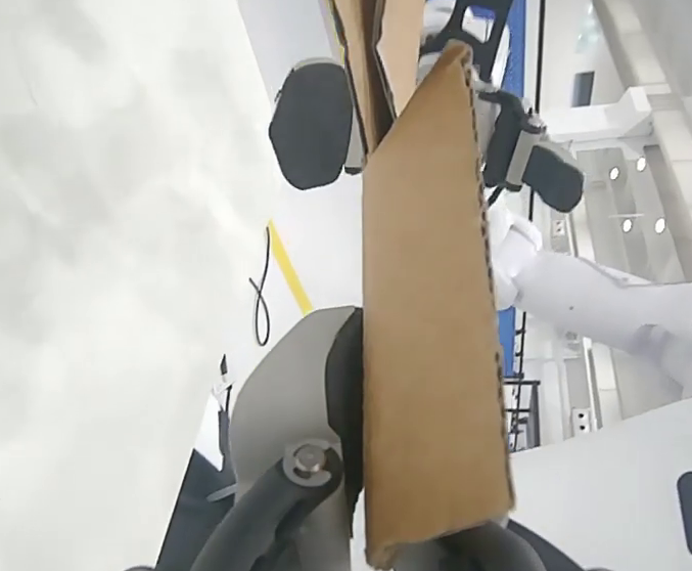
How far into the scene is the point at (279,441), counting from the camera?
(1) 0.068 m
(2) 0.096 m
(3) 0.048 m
(2)
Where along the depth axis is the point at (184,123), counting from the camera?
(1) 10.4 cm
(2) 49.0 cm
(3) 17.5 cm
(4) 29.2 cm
(2)
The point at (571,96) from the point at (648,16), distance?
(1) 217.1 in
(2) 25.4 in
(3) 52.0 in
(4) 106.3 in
(3)
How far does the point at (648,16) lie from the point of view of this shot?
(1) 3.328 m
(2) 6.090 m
(2)
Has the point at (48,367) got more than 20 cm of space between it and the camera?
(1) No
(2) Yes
(2)
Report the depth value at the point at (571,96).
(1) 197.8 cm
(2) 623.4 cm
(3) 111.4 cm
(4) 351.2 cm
(2)
